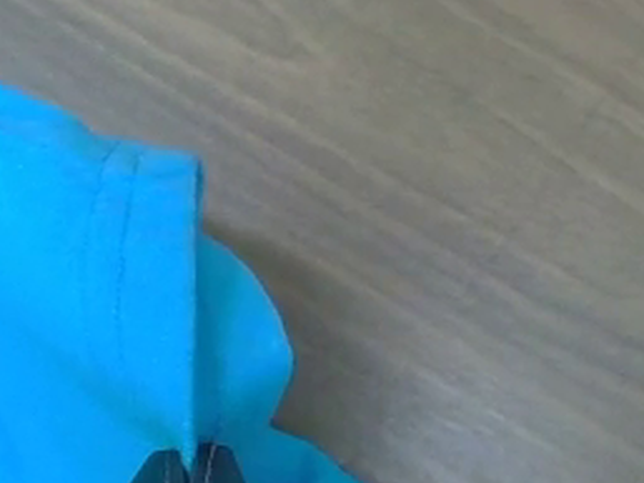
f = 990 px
(1) I'd like to know the distance between the spot at pixel (68, 86) and the spot at pixel (640, 401).
A. 8.7 centimeters B. 17.8 centimeters C. 36.6 centimeters
Solution: B
(2) Compute the norm of the vector from the spot at pixel (474, 213) to the spot at pixel (484, 131).
A. 1.0 centimeters B. 2.3 centimeters C. 5.0 centimeters
Solution: B
(3) please estimate depth for the spot at pixel (527, 421)
A. 42.7 centimeters B. 26.6 centimeters
Solution: B
(4) For this image, determine the depth of the spot at pixel (605, 334).
A. 17.9 centimeters B. 40.6 centimeters C. 26.9 centimeters D. 61.1 centimeters
Solution: C
(5) How far does the spot at pixel (334, 419) lie from the point of view of this shot?
A. 102.3 centimeters B. 41.7 centimeters C. 26.6 centimeters D. 65.3 centimeters
Solution: C
(6) Given 10 centimeters, is the spot at pixel (640, 401) nearer the camera than that?
A. No B. Yes
Solution: A
